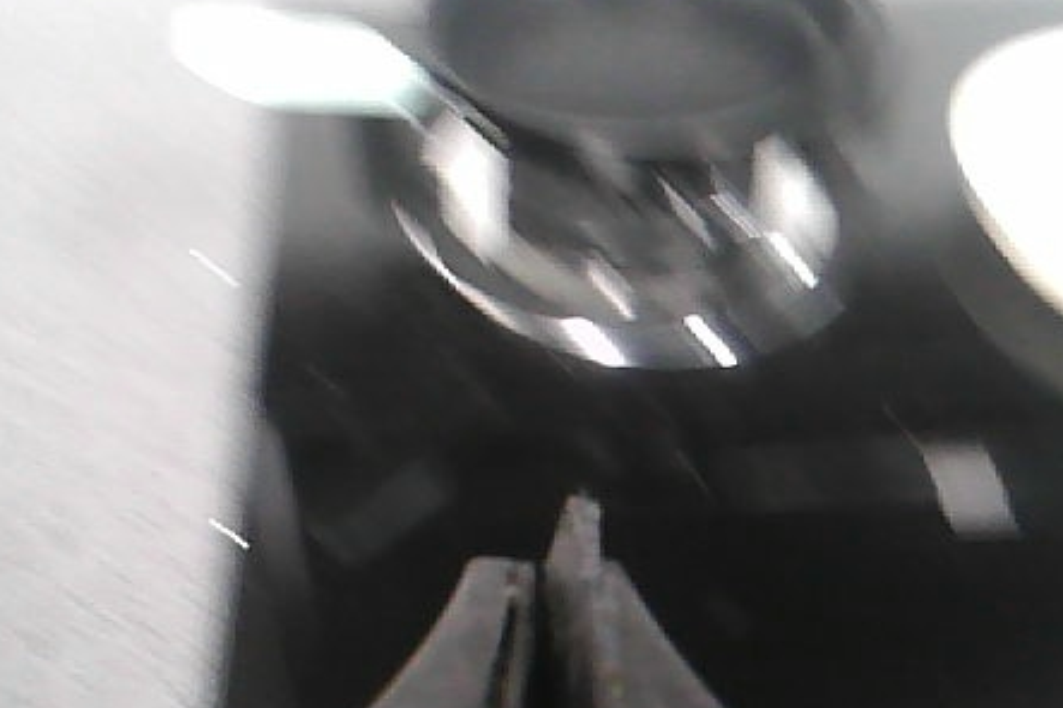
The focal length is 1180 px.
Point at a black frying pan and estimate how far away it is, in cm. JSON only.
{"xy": [627, 34], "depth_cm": 45.4}
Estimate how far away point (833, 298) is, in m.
0.433
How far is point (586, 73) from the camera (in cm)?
43.5
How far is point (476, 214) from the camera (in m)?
0.456
